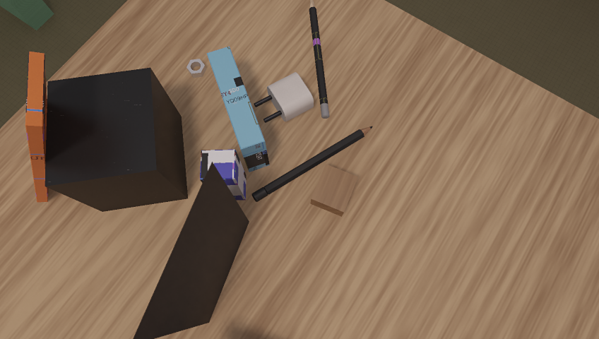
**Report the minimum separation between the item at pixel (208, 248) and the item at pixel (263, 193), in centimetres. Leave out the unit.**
2

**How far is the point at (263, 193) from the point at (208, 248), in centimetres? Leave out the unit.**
12

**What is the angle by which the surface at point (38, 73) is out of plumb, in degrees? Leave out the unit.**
61

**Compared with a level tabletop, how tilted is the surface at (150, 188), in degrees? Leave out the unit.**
90

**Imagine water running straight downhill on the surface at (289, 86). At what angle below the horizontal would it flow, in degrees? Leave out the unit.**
0

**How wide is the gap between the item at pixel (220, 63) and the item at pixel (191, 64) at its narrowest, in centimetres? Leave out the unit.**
2

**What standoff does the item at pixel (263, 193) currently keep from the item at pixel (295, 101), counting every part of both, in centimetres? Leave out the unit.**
4

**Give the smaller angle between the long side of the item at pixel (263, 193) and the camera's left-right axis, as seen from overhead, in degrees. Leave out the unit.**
32

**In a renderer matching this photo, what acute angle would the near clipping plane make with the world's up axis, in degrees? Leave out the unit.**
73

